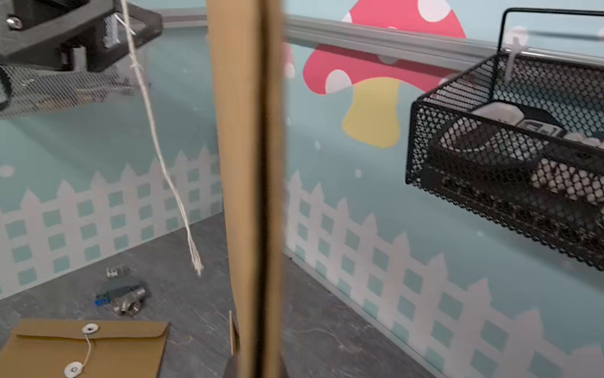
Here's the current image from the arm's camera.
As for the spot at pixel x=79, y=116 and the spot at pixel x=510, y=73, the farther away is the spot at pixel x=79, y=116.
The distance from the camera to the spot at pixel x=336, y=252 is 760 millimeters.
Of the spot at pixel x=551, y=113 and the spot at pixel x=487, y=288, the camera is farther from the spot at pixel x=487, y=288.
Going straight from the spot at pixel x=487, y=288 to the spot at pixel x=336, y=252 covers 267 millimeters.
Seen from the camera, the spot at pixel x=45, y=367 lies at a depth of 533 millimeters.
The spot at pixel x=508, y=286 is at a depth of 545 millimeters.
